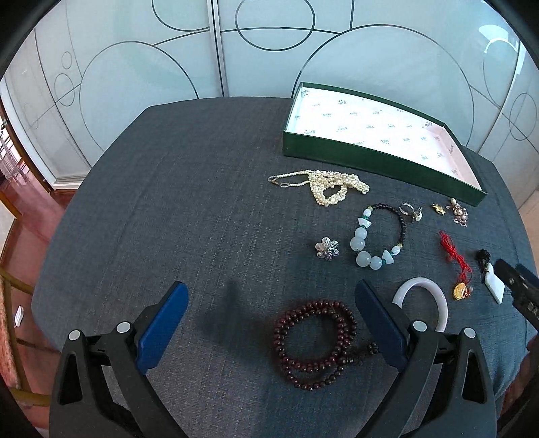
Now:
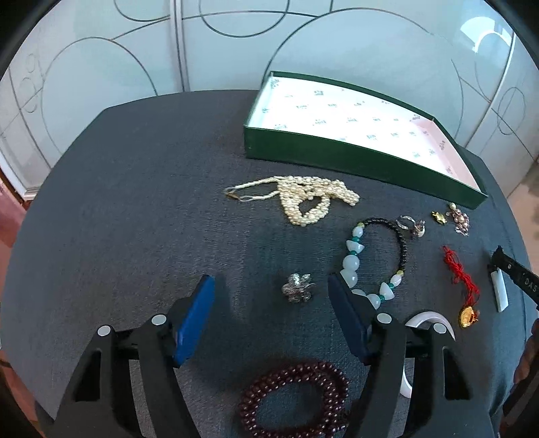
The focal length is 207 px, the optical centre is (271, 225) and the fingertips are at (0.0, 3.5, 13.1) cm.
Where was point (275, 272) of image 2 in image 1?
[305, 237]
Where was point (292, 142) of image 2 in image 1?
[320, 145]
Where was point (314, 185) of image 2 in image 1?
[335, 178]
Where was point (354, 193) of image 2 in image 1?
[365, 184]
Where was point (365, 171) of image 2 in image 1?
[377, 169]
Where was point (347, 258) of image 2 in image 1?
[358, 230]
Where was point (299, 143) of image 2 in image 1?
[326, 146]
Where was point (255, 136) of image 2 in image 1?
[290, 139]
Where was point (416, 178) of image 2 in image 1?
[421, 177]
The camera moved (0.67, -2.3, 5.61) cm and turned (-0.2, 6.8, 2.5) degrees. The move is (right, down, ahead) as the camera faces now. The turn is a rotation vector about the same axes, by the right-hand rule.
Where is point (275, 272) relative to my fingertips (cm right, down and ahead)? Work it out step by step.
Match in image 1: (305, 237)
Lens distortion: small
Without the rotation = (305, 237) rotated by (0.2, -6.8, -2.5) degrees = (281, 235)
Shift in y = 235 - 272 = -37 px
Pixels from centre = 235 - 225 = 10 px
Depth = (focal length * move down - pixels from centre * move ahead) / shift = (207 * (-2.3) - 10 * 5.61) / (-37) = (-476.1 - 56.1) / (-37) = -532.2 / (-37) = 14.4 cm
Right of the camera = (x - centre x) * depth / focal length = (275 - 271) * 14.4 / 207 = 0.3 cm
Down from the camera = (y - centre y) * depth / focal length = (272 - 225) * 14.4 / 207 = 3.3 cm
Offset = (right, down, depth) - fingertips = (0.3, 3.3, 14.4) - (0.0, 3.5, 13.1) = (0.3, -0.2, 1.3) cm
Between the fingers? maybe
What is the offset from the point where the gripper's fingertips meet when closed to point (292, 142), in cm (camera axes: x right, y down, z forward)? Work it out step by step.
Match in image 1: (320, 145)
Lens distortion: small
Without the rotation = (320, 145) rotated by (0.2, -6.8, -2.5) degrees = (291, 144)
Shift in y = 144 - 142 = 2 px, too small to triangulate
Depth by eye ≈ 17.0 cm
Right of the camera ≈ 1.8 cm
Down from the camera ≈ -7.2 cm
Offset = (right, down, depth) - fingertips = (1.8, -7.2, 17.0) - (0.0, 3.5, 13.1) = (1.8, -10.7, 3.9) cm
Between the fingers? no
